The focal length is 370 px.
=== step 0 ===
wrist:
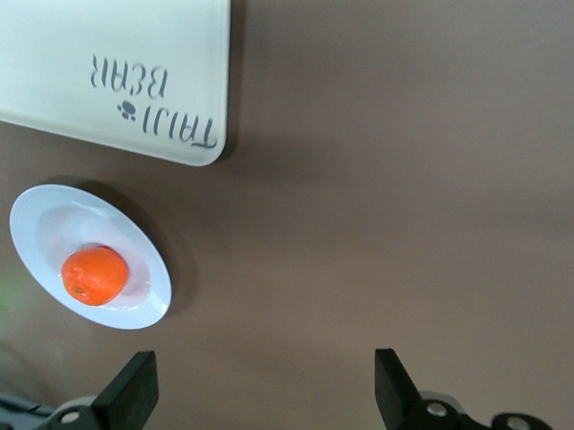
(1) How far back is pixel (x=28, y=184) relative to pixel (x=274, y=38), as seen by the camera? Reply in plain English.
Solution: 164 mm, approximately.
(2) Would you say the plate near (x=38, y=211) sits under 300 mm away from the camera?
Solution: nope
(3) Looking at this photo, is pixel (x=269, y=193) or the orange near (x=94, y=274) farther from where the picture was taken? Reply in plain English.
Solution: It would be the orange near (x=94, y=274).
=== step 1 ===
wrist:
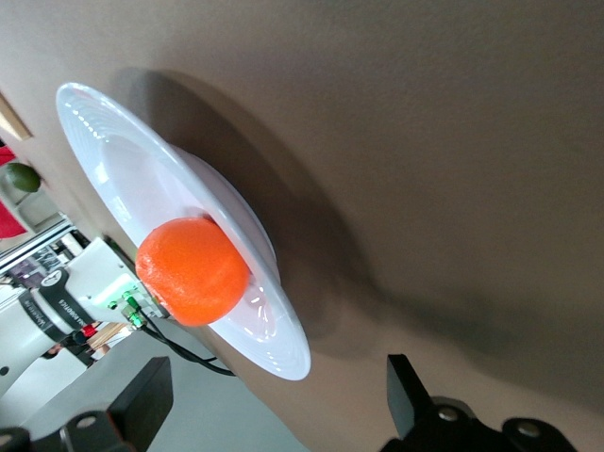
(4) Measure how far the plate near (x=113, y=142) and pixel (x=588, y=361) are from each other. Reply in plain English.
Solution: Looks like 245 mm.
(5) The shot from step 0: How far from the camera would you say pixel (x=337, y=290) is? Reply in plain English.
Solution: 415 mm from the camera.
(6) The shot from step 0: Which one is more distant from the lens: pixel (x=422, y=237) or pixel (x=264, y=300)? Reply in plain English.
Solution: Probably pixel (x=264, y=300).
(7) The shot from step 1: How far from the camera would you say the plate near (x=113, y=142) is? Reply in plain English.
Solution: Roughly 216 mm.
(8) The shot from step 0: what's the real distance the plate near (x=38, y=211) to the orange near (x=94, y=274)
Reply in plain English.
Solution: roughly 100 mm
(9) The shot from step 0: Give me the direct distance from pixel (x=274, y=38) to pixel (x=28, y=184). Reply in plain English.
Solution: roughly 369 mm
